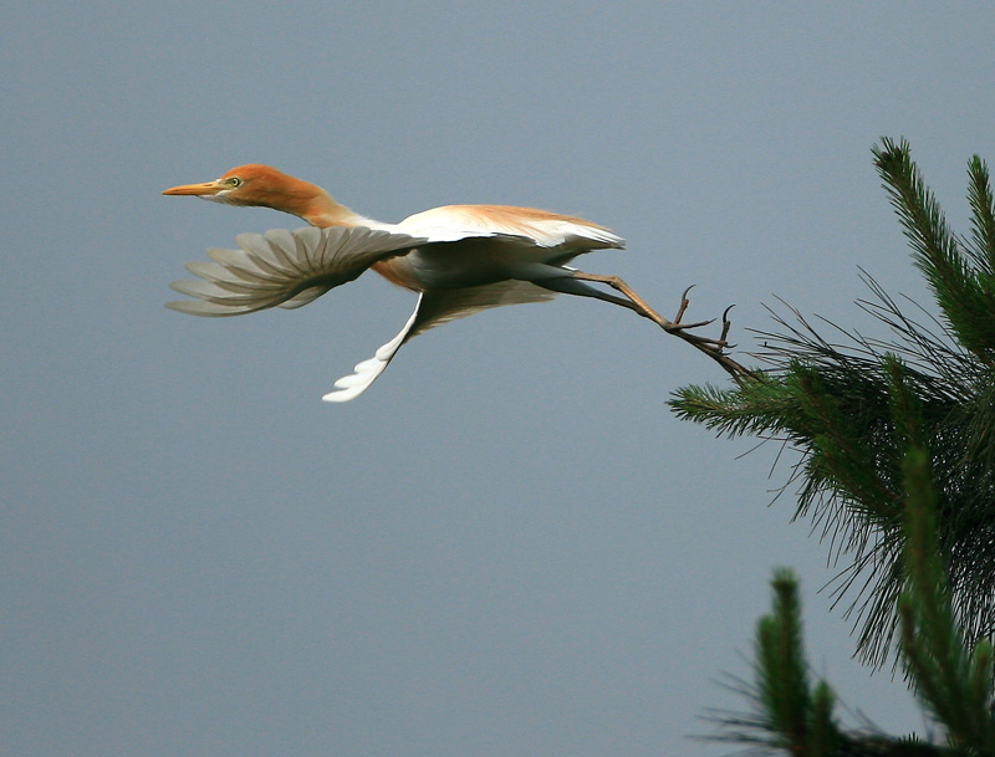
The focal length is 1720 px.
Can you tell how far the cattle egret @ (397, 254) is from the camera (centimetres)? No need to be exact. Tell me briefly.
Somewhere near 134 cm.

I want to know how far the point at (219, 276) is from the camera. (Unit: centimetres) No need to be exact. Tell me briefly.
About 129 cm.

How far away from the viewer does the point at (503, 265) sit (centimetres)? No need to be exact. Tell me briefly.
140 cm from the camera.

